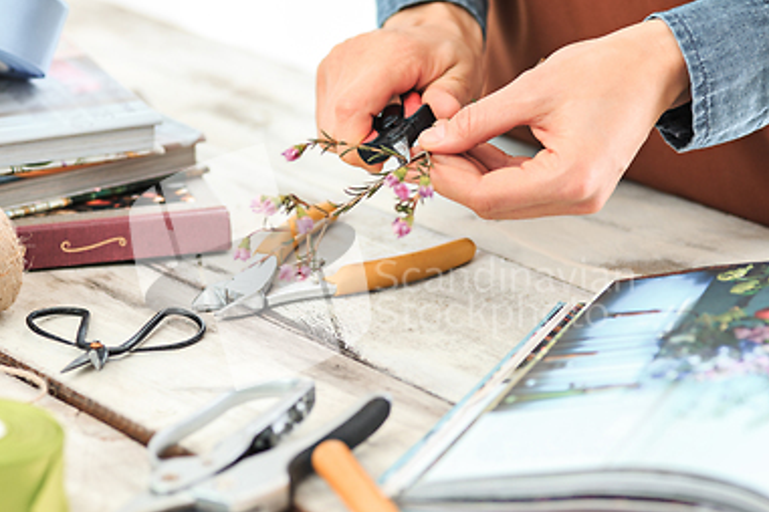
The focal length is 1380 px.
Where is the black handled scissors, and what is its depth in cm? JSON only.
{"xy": [105, 351], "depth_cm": 82.4}
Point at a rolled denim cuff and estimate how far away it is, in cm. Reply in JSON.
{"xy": [729, 67], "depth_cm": 90.2}
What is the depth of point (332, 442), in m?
0.715
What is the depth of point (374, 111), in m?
0.964
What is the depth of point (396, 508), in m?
0.706
